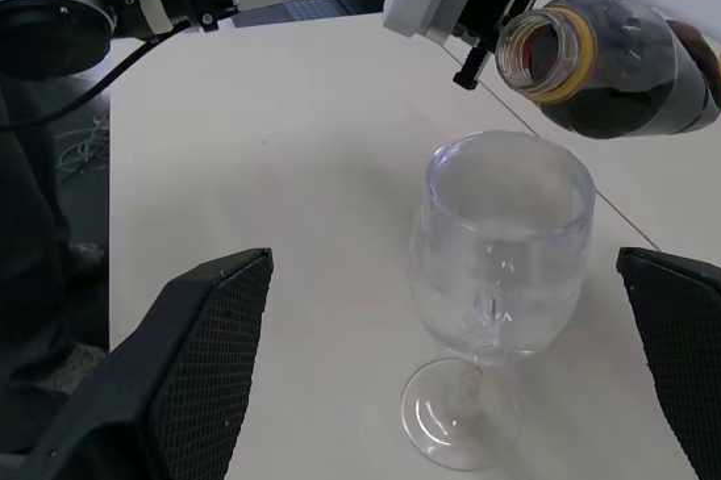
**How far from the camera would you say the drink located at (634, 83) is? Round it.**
7in.

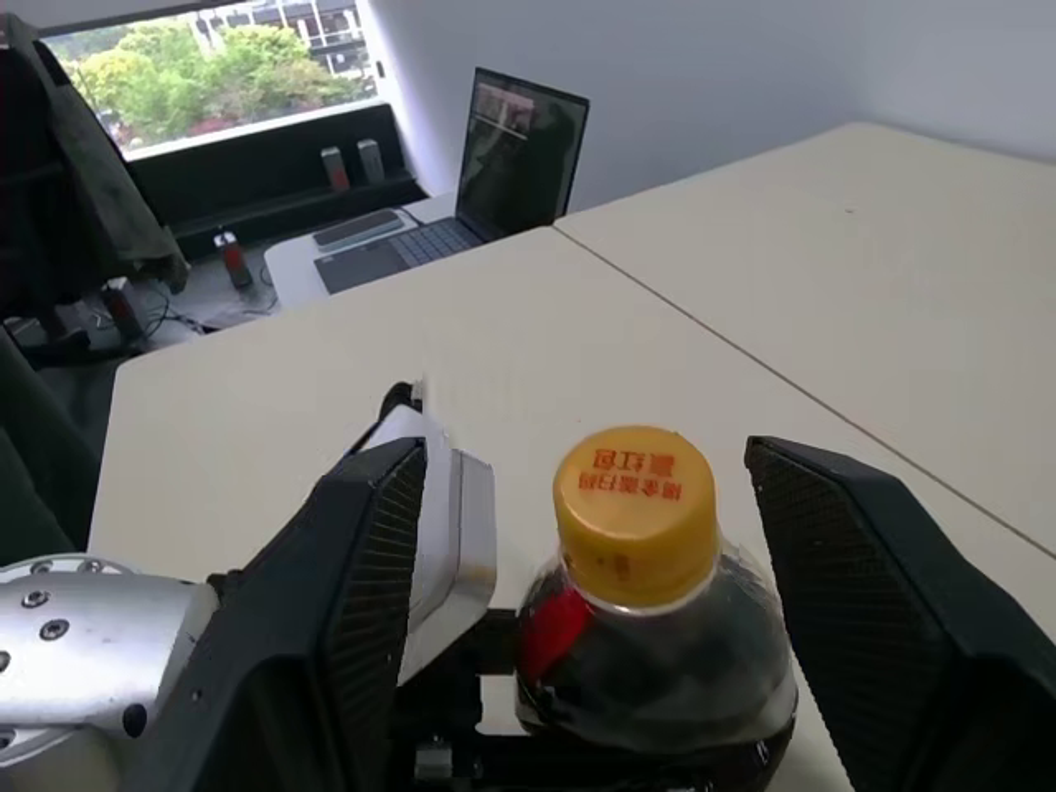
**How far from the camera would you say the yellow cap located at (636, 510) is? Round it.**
4in.

